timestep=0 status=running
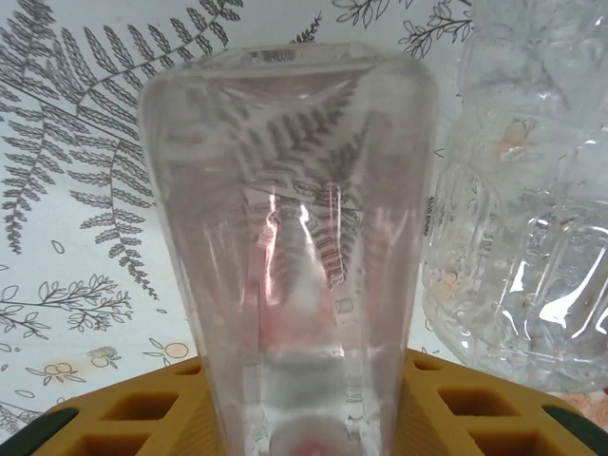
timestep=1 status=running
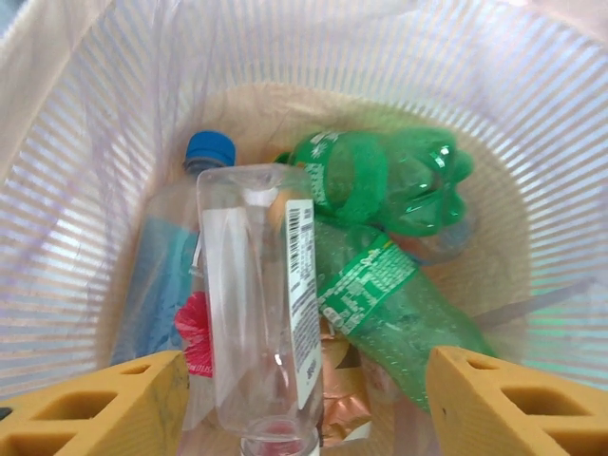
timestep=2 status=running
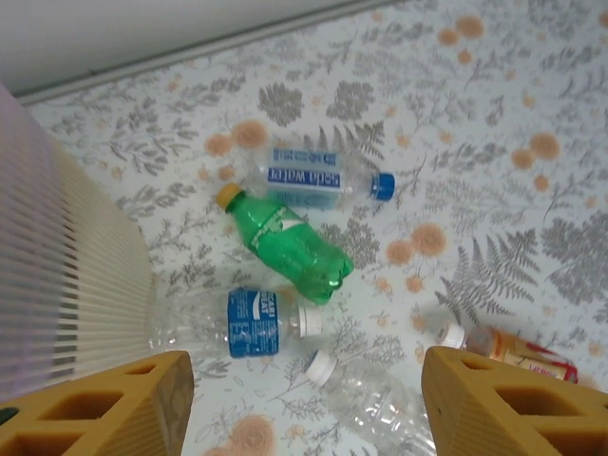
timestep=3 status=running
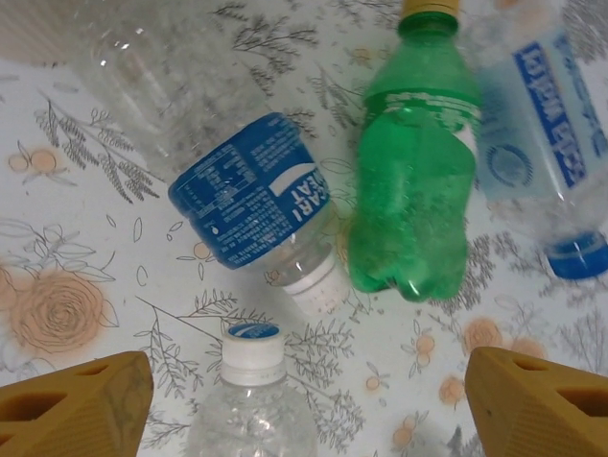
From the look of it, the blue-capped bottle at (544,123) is 7.5 inches from the camera.
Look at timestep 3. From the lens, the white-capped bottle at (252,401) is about 6.7 inches away.
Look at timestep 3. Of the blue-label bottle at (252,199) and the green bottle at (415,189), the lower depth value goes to the blue-label bottle.
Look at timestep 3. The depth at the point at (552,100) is 7.4 inches.
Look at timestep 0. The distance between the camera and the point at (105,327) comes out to 5.2 inches.
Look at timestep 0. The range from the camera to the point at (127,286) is 5.0 inches.
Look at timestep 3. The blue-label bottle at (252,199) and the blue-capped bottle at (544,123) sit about 6.0 inches from each other.
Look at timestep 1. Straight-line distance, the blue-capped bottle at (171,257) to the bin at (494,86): 7.6 inches.
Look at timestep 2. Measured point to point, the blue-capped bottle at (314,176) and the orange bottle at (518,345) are 10.4 inches apart.
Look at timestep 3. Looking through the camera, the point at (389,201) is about 7.2 inches away.
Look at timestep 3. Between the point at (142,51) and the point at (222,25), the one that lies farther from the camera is the point at (222,25).
